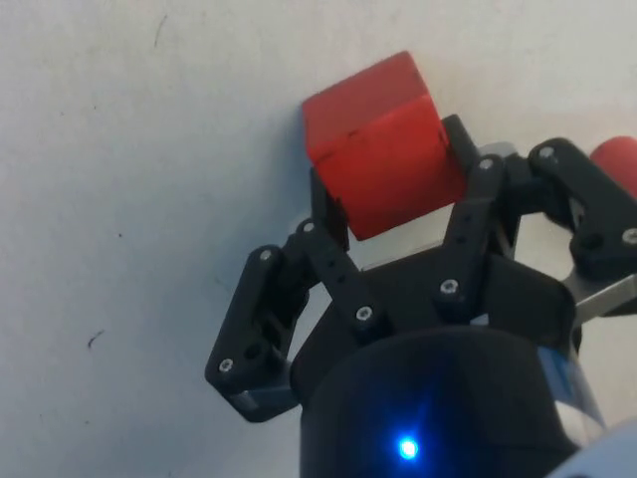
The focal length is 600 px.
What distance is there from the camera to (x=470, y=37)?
9.95 inches

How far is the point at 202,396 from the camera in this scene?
36.5 cm

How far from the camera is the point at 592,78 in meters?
0.269

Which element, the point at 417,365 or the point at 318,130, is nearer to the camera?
the point at 417,365

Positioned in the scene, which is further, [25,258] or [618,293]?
[25,258]

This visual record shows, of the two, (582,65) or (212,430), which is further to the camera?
(212,430)

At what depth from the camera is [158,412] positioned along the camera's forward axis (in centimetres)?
36.9

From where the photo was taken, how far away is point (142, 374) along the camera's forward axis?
1.145ft

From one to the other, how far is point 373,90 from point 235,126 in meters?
0.066

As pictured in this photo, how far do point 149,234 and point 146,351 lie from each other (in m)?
0.079

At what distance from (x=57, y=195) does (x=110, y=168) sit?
0.095ft

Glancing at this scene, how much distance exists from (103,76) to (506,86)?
17.1 centimetres

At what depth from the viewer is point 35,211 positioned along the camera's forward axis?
0.281 m

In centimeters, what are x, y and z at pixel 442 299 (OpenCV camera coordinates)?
(2.7, 1.1, 13.6)

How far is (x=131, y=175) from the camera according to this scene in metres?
0.275

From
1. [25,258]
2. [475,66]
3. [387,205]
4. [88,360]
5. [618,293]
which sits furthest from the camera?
[88,360]

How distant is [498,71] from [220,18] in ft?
0.390

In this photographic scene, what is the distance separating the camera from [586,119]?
0.281m

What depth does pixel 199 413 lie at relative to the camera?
37.3cm

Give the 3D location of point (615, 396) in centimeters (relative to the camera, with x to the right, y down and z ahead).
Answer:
(19.4, 9.7, 40.2)

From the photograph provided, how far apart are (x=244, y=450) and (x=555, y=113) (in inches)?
10.89

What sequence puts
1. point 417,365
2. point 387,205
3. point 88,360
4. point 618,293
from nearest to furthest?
point 417,365, point 618,293, point 387,205, point 88,360

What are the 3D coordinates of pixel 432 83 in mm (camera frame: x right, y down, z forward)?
(48, -72, 263)
